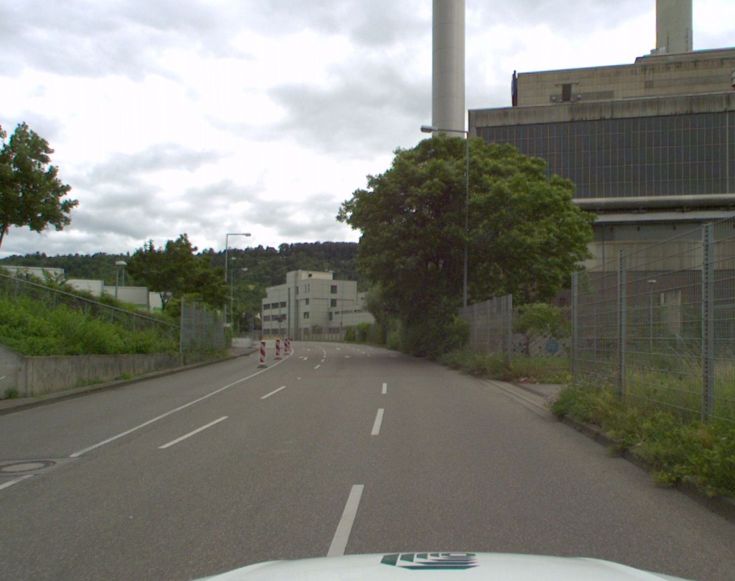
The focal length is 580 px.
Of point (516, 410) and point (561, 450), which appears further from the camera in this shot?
point (516, 410)

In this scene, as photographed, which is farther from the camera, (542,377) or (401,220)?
(401,220)

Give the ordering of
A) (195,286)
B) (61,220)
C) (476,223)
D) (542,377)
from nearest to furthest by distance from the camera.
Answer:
(542,377), (61,220), (476,223), (195,286)

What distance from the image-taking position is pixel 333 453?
25.1ft

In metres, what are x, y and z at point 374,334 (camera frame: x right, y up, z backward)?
(1.27, -5.47, -71.68)

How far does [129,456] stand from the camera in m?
8.18

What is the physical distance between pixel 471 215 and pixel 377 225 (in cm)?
530

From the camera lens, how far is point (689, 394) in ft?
20.7

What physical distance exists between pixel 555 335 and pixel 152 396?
11643 millimetres

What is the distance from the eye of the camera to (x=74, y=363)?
17223 mm

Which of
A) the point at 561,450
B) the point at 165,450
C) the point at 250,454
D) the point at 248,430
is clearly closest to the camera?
the point at 561,450

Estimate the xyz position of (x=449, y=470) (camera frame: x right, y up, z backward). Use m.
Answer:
(0.97, -2.02, -6.41)

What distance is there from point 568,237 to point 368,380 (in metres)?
14.9

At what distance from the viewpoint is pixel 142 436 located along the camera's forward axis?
9663 millimetres

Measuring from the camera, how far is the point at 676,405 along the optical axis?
670cm

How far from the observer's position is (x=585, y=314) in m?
10.2

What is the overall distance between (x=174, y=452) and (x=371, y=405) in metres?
5.11

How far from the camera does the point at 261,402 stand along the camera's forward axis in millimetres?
13672

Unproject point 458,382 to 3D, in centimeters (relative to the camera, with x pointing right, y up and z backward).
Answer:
(294, -285, -1774)

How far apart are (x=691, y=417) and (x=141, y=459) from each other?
6839 millimetres

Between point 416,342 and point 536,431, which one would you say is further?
point 416,342

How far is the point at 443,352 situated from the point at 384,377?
780 cm

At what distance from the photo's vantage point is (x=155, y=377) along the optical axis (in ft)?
74.0
